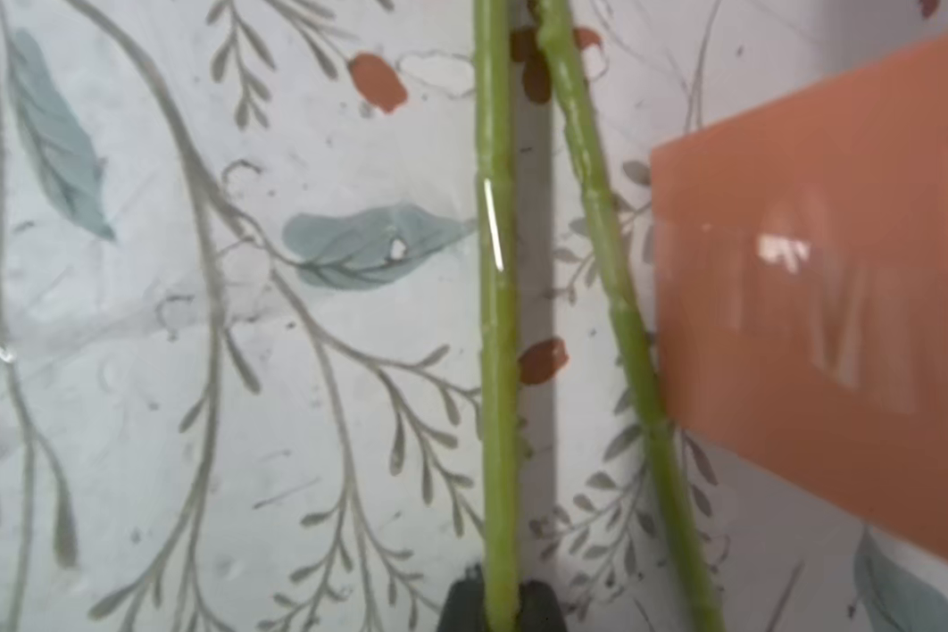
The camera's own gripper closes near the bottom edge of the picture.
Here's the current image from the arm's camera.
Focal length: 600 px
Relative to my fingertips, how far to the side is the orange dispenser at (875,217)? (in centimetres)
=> 3.5 to the right
